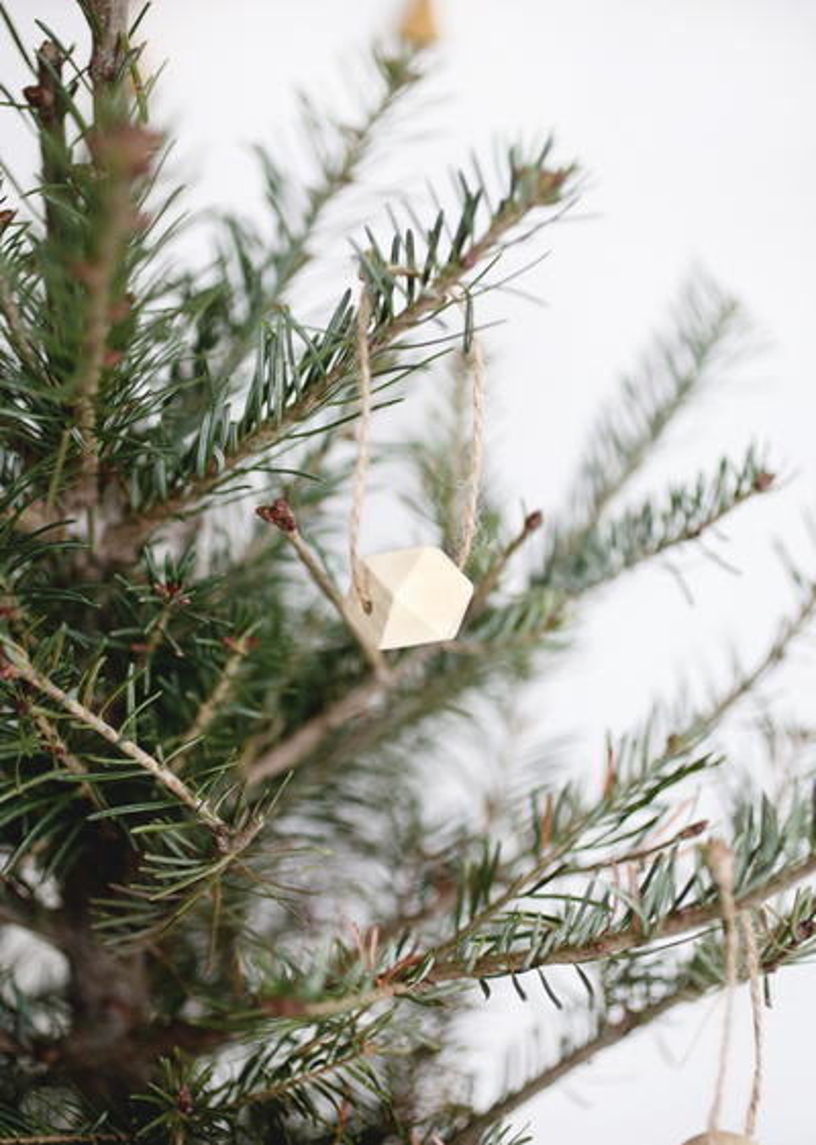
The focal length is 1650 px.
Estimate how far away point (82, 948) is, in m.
0.441
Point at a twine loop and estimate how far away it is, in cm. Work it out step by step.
Position in the image: (366, 447)
Edge pixels: (366, 284), (370, 611)
Span in the image = √((370 − 366)² + (611 − 284)²) = 327 px
Real span ≈ 7.6 cm
Depth = focal length × real span / span in the image = 1650 × 7.6 / 327 = 38.3 cm
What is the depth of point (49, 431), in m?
0.366
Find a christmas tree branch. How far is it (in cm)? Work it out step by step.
Position in the image: (339, 372)
Edge pixels: (103, 556), (568, 172)
Span in the image = √((568 − 103)² + (556 − 172)²) = 603 px
Real span ≈ 13.2 cm
Depth = focal length × real span / span in the image = 1650 × 13.2 / 603 = 36.1 cm
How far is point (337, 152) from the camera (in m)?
0.449
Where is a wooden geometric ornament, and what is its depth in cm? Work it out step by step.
Position in the image: (411, 599)
Edge pixels: (347, 615), (472, 584)
Span in the image = √((472 − 347)² + (615 − 584)²) = 129 px
Real span ≈ 3.0 cm
Depth = focal length × real span / span in the image = 1650 × 3.0 / 129 = 38.4 cm
